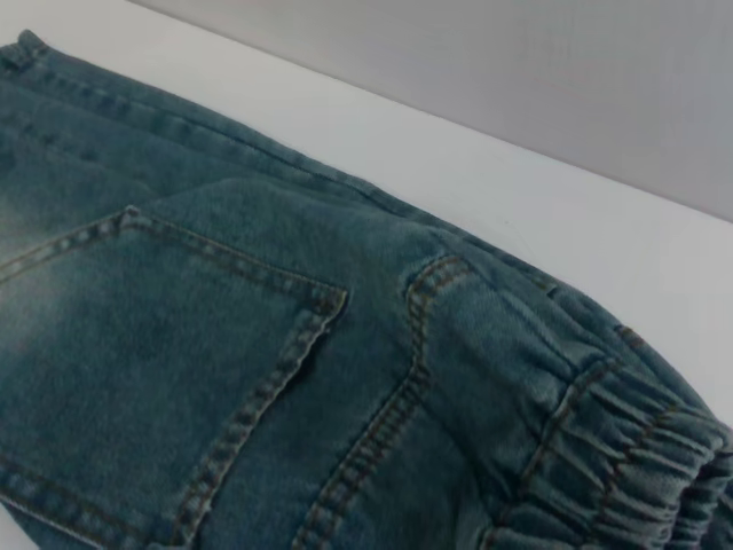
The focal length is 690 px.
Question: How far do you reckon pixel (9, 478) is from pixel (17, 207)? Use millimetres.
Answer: Straight line: 145 mm.

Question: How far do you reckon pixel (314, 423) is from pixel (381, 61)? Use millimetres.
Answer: Straight line: 198 mm.

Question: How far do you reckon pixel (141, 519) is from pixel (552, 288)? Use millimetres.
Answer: Straight line: 182 mm.

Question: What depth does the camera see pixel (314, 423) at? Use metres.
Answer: I'd estimate 0.273 m.

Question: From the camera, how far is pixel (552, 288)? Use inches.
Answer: It's 11.3 in away.

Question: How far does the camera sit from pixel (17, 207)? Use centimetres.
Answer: Looks like 35.0 cm.

